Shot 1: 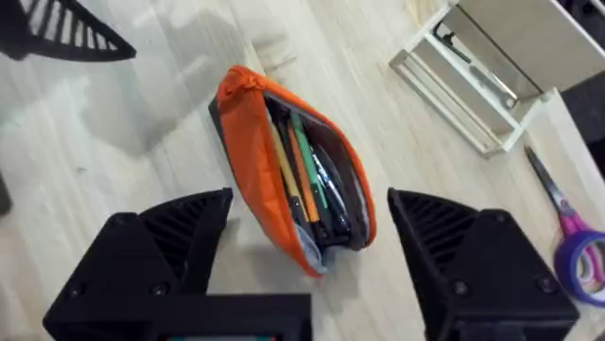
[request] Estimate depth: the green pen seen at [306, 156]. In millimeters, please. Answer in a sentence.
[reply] The distance between the lens and the green pen seen at [306, 156] is 373 millimeters.
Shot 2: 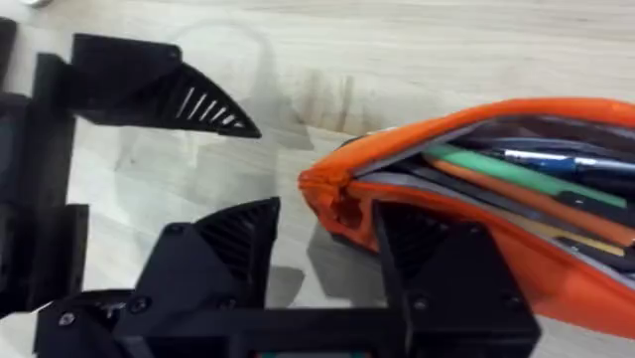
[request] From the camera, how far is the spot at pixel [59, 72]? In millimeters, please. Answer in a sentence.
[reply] Seen from the camera, the spot at pixel [59, 72] lies at a depth of 176 millimeters.
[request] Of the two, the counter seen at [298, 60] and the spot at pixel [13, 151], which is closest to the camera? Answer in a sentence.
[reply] Between the counter seen at [298, 60] and the spot at pixel [13, 151], the one closer to the camera is the spot at pixel [13, 151].
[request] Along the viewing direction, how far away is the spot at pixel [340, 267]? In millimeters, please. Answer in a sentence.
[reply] The picture puts the spot at pixel [340, 267] at a depth of 274 millimeters.
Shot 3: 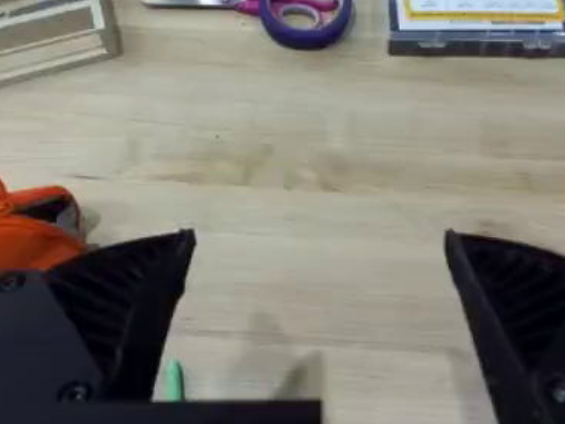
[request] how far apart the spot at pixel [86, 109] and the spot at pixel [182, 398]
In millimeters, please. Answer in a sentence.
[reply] The spot at pixel [182, 398] lies at a distance from the spot at pixel [86, 109] of about 292 millimeters.
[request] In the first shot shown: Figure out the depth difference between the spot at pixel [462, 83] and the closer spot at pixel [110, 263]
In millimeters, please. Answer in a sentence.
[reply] The additional distance from the camera to the spot at pixel [462, 83], beyond the spot at pixel [110, 263], is 323 millimeters.
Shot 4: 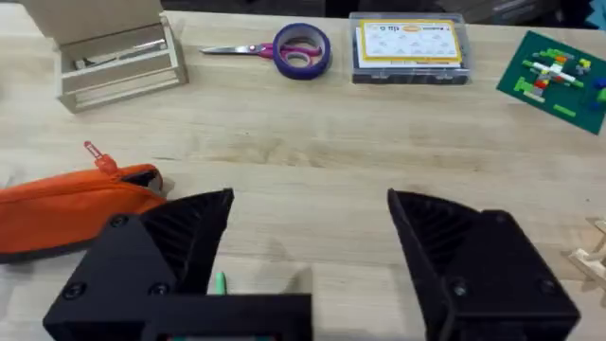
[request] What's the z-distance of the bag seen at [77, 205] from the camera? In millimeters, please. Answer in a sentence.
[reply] The range from the camera to the bag seen at [77, 205] is 399 millimeters.
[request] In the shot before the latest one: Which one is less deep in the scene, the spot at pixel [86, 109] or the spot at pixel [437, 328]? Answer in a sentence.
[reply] Of the spot at pixel [86, 109] and the spot at pixel [437, 328], the camera is closer to the spot at pixel [437, 328].
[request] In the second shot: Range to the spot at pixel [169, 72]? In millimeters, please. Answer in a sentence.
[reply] From the lens, the spot at pixel [169, 72] is about 197 millimeters away.
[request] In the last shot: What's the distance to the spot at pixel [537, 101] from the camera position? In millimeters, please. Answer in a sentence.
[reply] Measured from the camera, the spot at pixel [537, 101] is 553 millimeters away.
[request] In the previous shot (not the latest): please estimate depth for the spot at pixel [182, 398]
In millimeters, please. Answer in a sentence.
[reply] The range from the camera to the spot at pixel [182, 398] is 452 millimeters.
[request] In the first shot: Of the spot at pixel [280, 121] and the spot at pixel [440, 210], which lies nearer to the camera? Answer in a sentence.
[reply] The spot at pixel [280, 121] and the spot at pixel [440, 210] differ in depth, and the closer of them is the spot at pixel [440, 210].
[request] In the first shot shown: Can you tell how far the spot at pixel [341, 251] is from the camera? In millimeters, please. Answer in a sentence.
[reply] As far as I can tell, the spot at pixel [341, 251] is 403 millimeters from the camera.
